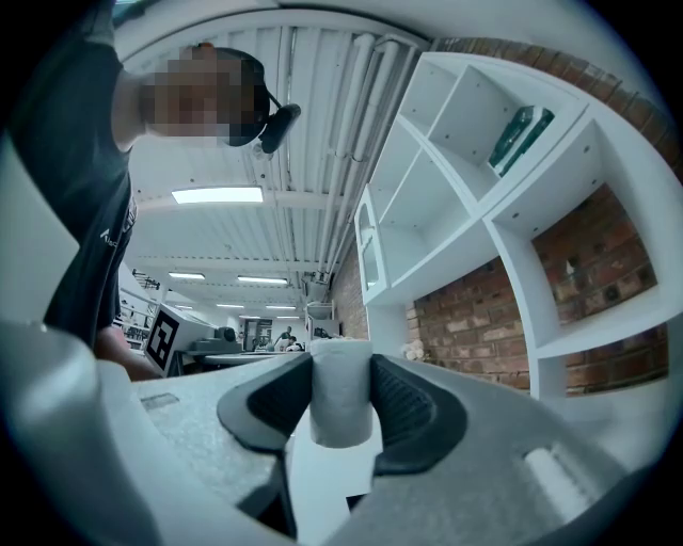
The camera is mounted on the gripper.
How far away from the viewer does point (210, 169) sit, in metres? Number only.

1.510

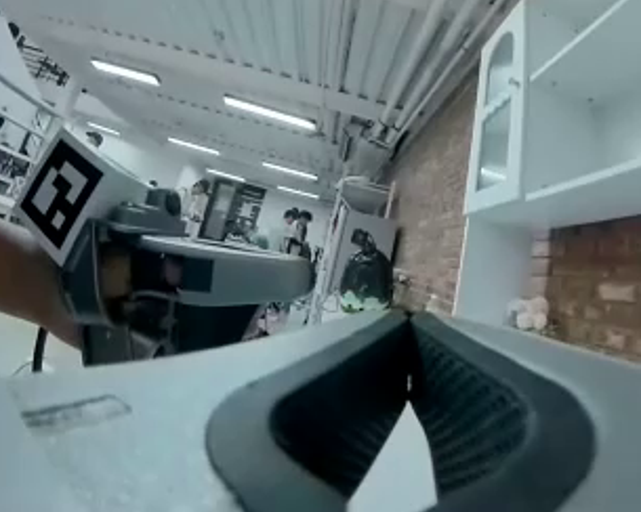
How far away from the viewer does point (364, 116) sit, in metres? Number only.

3.559

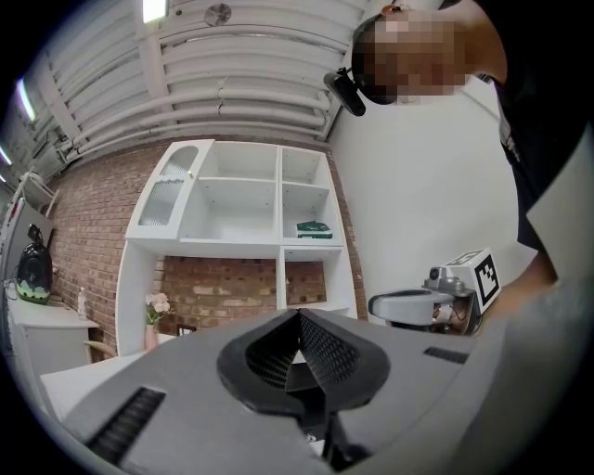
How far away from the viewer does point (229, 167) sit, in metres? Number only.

0.873

